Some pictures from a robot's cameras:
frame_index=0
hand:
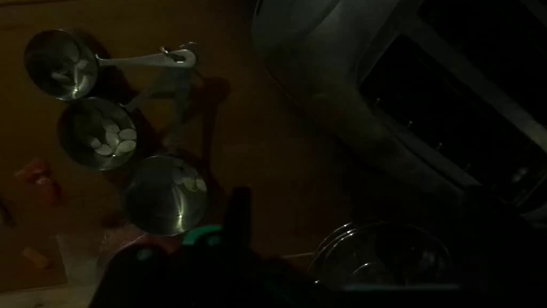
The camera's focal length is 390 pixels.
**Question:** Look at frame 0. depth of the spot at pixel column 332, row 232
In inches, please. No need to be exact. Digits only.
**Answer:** 19

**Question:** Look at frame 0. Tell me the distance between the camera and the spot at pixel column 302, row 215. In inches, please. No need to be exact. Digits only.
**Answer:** 18

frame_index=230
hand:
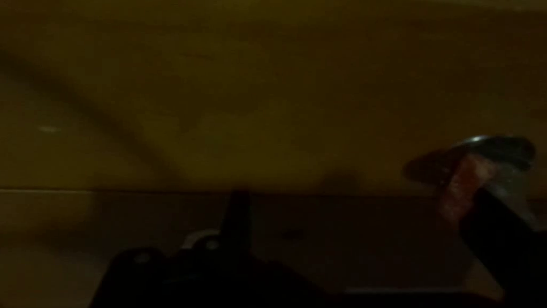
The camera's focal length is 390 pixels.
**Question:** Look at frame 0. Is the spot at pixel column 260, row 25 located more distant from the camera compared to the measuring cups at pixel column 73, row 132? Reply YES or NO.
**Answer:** NO

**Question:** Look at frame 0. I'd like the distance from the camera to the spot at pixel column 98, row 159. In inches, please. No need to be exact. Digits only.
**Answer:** 15

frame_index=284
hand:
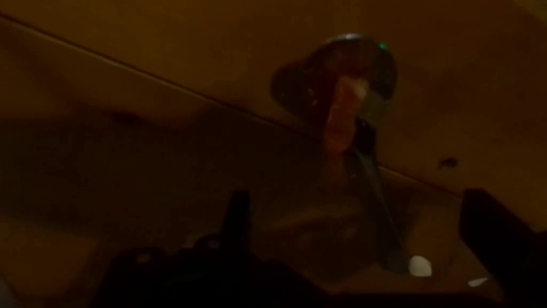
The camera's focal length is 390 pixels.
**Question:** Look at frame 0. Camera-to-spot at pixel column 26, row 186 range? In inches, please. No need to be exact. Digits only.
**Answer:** 17

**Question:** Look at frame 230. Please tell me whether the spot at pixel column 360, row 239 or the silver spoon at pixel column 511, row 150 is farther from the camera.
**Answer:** spot at pixel column 360, row 239

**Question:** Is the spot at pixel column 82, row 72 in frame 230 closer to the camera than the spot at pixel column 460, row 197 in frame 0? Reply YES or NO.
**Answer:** YES

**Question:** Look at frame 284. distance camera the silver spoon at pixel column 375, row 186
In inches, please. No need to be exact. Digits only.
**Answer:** 7

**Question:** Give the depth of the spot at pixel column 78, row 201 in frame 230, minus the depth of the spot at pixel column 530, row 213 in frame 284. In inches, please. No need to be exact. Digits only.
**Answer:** -2

